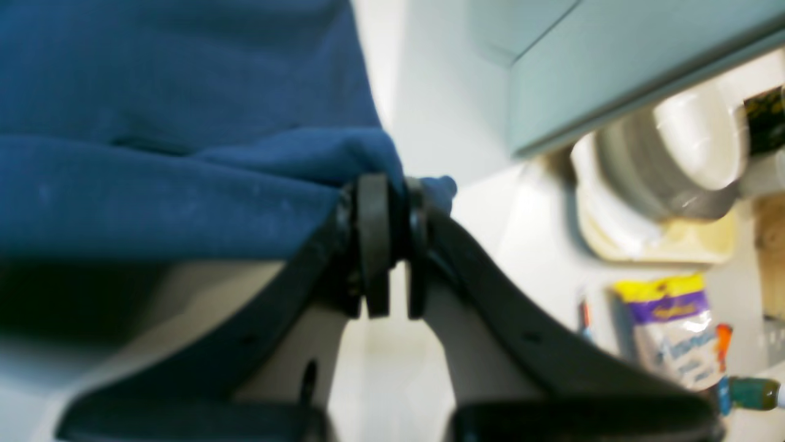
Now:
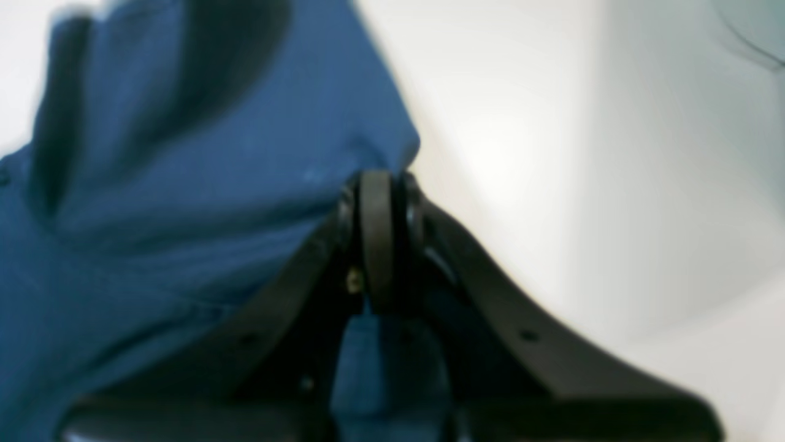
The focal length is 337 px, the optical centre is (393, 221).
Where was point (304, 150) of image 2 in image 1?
[229, 74]
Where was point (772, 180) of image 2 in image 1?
[493, 120]
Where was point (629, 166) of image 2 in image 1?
[422, 105]
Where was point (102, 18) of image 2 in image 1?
out of view
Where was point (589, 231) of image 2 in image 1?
[399, 139]
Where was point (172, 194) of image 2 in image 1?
[138, 94]
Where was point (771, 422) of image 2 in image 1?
[480, 235]
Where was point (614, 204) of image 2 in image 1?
[413, 125]
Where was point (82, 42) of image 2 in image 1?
out of view
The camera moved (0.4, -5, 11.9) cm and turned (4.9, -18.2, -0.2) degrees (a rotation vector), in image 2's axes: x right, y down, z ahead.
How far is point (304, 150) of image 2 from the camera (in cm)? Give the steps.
Match in image 1: (229, 74)
Lens distortion: small
Without the rotation = (229, 74) rotated by (-4.9, 18.2, 0.2) degrees = (350, 118)
Disparity in x = 350 - 304 = 46 px
Pixels from centre = 350 - 393 = -43 px
Depth = (focal length × move right - pixels from centre × move ahead) / disparity = (337 × 0.4 - (-43) × 11.9) / 46 = (134.8 - (-511.7)) / 46 = 646.5 / 46 = 14.1 cm
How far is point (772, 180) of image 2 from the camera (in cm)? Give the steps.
Match in image 1: (493, 120)
Lens distortion: too large to triangulate
Depth ≈ 16.4 cm
